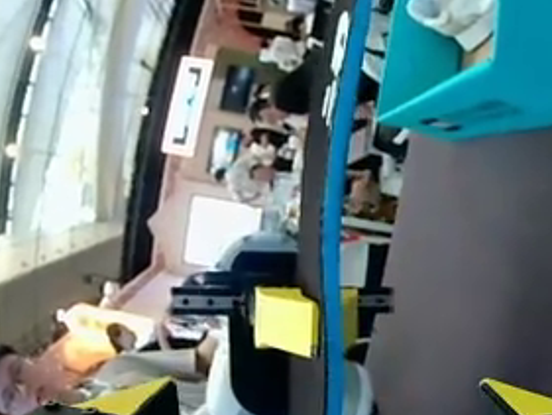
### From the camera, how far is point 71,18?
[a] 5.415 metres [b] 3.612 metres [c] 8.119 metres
[a]

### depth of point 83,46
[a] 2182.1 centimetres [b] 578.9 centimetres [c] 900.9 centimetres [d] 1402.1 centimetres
[b]

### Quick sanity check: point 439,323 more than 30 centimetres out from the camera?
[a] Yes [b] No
[a]

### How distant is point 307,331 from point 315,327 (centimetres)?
0.4 centimetres

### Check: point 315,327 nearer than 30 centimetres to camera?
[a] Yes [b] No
[a]

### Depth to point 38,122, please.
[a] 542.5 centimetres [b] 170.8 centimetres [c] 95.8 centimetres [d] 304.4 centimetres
[a]

